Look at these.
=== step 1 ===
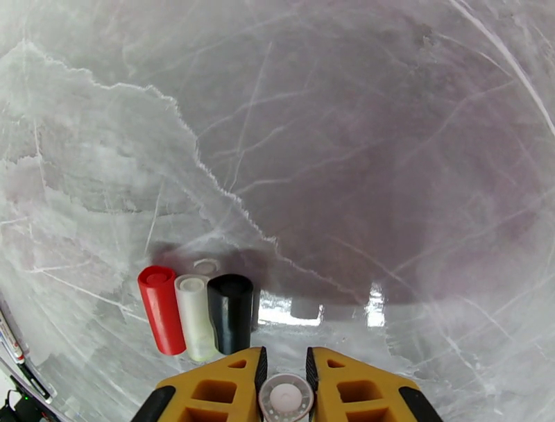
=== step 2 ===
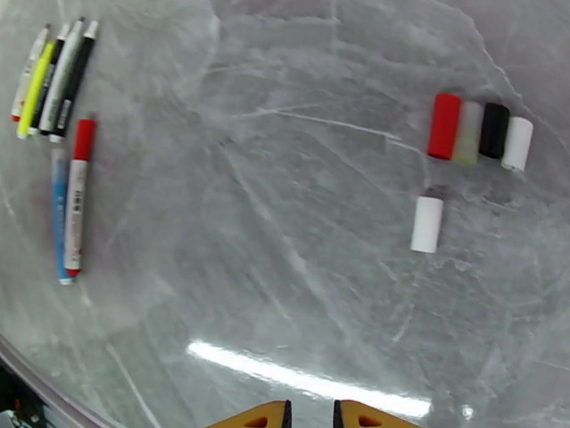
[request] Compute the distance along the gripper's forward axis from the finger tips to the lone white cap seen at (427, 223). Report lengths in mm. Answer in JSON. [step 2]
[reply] {"answer_mm": 129}
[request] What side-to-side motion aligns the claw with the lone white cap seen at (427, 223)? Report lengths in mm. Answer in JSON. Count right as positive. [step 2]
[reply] {"right_mm": 65}
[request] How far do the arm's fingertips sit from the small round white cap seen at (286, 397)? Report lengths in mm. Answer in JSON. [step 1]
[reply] {"answer_mm": 23}
